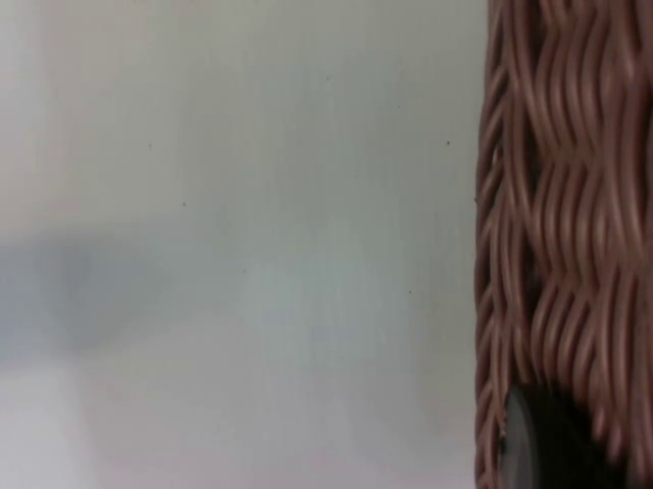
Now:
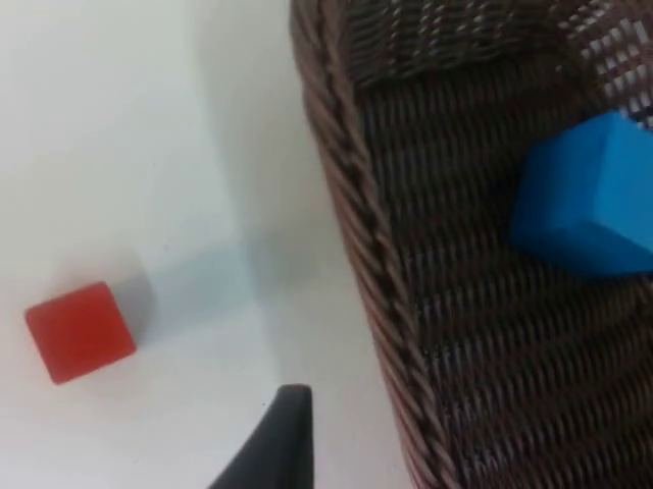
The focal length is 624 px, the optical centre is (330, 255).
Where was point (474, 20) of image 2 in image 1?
out of view
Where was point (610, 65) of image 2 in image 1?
out of view
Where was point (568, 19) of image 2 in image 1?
out of view
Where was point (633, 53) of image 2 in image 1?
out of view
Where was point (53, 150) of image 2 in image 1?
out of view
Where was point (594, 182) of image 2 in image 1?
out of view
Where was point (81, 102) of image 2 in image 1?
out of view
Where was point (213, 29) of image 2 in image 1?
out of view
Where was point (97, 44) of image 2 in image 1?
out of view
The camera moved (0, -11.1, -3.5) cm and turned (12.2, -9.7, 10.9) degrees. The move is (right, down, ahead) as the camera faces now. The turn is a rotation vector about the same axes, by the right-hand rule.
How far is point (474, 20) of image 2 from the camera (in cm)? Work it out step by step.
Same point in image 1: out of view, so can't triangulate
Depth ≈ 28.6 cm
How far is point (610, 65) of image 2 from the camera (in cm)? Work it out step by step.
Same point in image 1: out of view, so can't triangulate
Depth ≈ 30.2 cm
